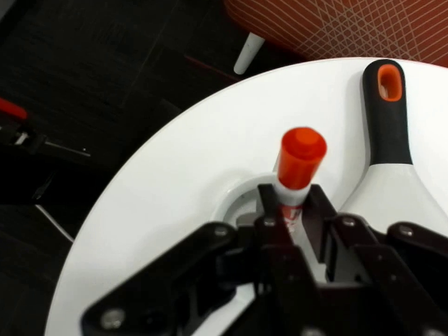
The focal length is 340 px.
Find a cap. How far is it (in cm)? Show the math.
Pixel: (303, 152)
Endpoints: (281, 148), (317, 168)
Size in the image = √((317 − 281)² + (168 − 148)²) = 41 px
True size ≈ 1.6 cm
Depth = focal length × true size ÷ size in the image = 340 × 1.6 ÷ 41 = 13.3 cm
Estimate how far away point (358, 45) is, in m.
0.719
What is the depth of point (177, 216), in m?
0.327
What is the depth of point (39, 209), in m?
1.019
